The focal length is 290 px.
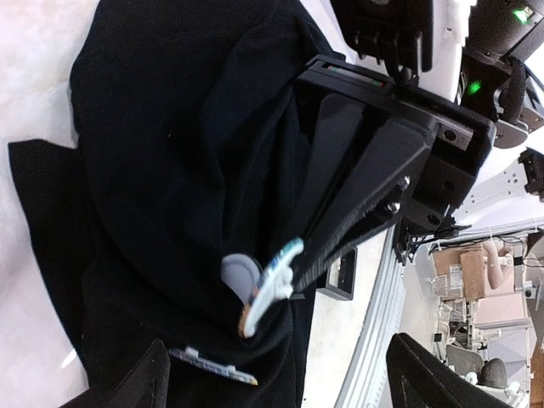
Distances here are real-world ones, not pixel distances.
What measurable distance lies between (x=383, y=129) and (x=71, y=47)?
19.7cm

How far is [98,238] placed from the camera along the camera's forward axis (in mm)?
144

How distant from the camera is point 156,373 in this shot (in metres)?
0.081

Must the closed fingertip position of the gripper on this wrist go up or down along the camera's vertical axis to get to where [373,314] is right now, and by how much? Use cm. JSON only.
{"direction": "down", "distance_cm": 12.4}

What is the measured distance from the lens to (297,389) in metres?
0.242

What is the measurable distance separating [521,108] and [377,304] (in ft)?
1.245

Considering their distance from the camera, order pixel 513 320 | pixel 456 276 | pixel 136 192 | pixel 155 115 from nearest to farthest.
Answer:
pixel 136 192 < pixel 155 115 < pixel 456 276 < pixel 513 320

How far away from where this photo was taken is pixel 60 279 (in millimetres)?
129

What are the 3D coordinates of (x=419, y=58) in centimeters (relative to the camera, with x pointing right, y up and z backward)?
(4.9, 4.7, -8.2)

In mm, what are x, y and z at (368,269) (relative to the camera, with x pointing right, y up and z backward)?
(151, -106, -436)

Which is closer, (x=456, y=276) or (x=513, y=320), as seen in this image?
(x=456, y=276)

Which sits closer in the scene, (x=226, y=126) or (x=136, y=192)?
(x=136, y=192)

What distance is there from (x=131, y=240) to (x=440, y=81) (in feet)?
0.569

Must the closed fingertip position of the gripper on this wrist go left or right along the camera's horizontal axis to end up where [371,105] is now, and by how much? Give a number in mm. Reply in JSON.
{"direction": "right", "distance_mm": 43}

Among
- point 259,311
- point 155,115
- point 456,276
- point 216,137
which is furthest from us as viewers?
point 456,276

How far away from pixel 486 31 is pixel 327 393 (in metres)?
0.374

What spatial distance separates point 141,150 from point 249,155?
94mm

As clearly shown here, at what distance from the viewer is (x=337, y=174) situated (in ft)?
0.378

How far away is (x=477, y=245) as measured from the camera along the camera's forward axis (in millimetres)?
768

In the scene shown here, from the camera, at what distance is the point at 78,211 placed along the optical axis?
141 mm

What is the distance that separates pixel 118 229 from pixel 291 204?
0.546 feet

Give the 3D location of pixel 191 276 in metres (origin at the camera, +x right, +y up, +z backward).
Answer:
(-0.046, -0.044, -0.167)

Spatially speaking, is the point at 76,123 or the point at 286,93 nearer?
the point at 76,123

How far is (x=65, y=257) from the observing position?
0.437 feet

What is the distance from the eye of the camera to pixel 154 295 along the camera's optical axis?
5.94 inches

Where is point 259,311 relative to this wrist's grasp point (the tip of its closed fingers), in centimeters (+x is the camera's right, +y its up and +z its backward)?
(-0.4, 1.5, -0.4)

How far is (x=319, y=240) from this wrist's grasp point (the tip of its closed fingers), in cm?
4.5
